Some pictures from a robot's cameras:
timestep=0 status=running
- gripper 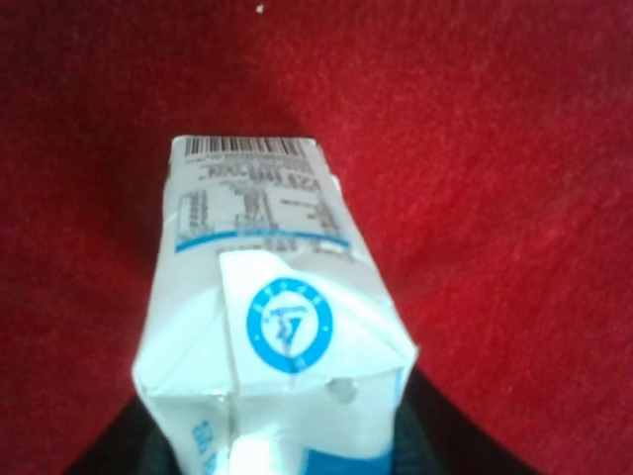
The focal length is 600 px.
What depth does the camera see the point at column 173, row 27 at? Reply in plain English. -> Estimated at 6.6 inches.
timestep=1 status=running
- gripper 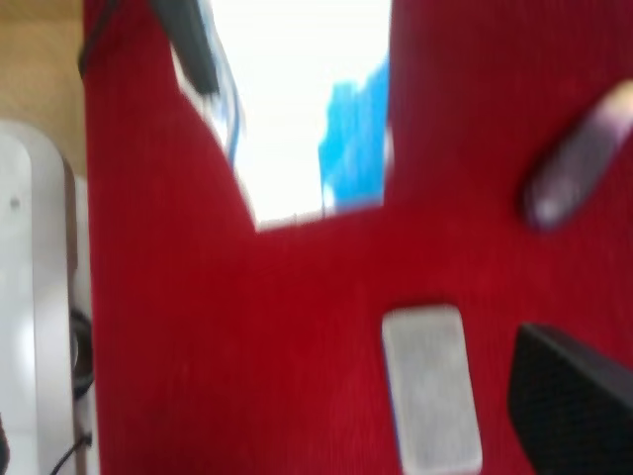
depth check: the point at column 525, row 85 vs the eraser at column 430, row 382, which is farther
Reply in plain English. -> That would be the point at column 525, row 85.
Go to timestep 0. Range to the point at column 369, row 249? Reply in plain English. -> 8.1 inches or so.
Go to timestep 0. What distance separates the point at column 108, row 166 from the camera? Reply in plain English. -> The point at column 108, row 166 sits about 7.1 inches away.
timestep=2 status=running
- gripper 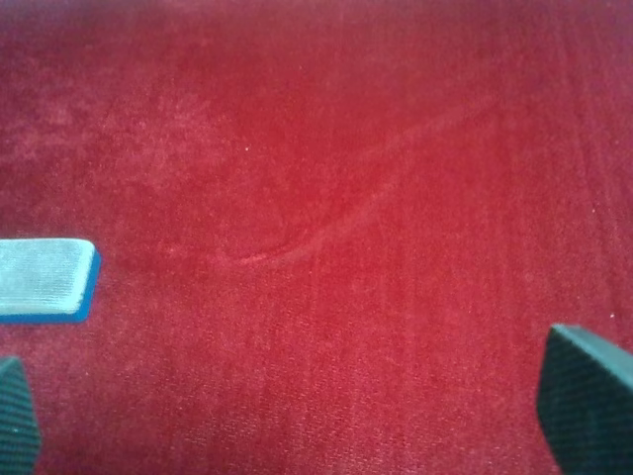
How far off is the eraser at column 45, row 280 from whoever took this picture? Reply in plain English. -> Roughly 15.8 inches from the viewpoint.
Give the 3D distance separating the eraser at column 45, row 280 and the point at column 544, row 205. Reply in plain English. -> That's roughly 13.6 inches.
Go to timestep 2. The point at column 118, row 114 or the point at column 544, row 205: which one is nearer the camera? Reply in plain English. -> the point at column 544, row 205
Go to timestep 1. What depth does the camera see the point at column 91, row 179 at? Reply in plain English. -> Maybe 17.6 inches.
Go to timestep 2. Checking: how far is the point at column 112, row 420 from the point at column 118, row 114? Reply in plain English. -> The distance is about 10.3 inches.
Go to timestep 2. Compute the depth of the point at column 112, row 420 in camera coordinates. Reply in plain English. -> About 14.5 inches.
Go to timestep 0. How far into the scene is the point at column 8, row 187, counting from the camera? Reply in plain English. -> Estimated at 7.0 inches.
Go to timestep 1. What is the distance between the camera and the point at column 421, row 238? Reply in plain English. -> About 18.1 inches.
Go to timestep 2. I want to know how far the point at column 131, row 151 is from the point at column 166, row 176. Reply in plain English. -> 1.6 inches
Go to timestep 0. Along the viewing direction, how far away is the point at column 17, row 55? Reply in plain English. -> Around 6.5 inches.
